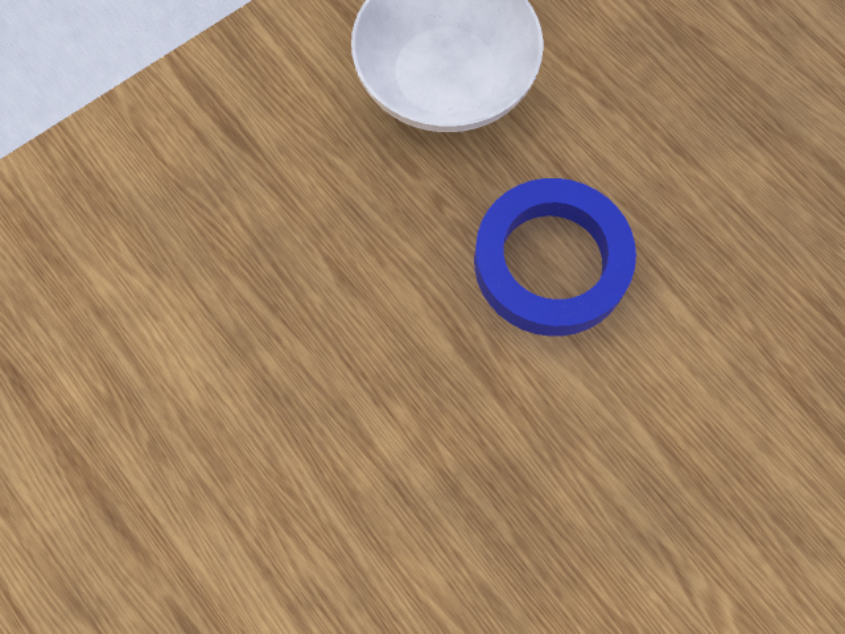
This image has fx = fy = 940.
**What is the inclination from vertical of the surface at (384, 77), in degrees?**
56°.

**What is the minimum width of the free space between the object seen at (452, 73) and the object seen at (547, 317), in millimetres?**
51 millimeters.

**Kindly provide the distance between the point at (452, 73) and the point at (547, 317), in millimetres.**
220 millimeters.

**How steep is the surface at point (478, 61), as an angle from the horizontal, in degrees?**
0°.

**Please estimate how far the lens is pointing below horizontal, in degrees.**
71°.

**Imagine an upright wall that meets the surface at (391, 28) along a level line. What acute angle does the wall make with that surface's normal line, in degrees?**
38°.

